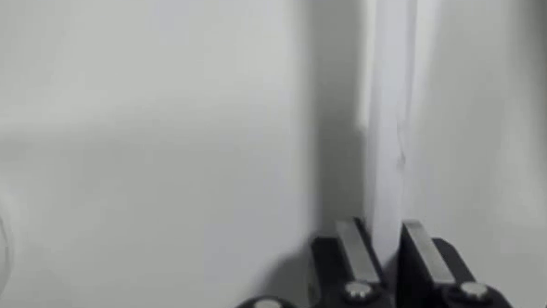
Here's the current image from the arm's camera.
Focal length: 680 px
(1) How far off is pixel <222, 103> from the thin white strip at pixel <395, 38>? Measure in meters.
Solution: 0.049 meters
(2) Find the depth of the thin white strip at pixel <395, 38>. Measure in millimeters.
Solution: 175 millimeters
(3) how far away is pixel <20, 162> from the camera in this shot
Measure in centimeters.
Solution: 18.9 centimeters
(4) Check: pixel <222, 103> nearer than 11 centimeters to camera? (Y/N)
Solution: N
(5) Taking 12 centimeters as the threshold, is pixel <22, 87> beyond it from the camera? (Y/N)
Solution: Y
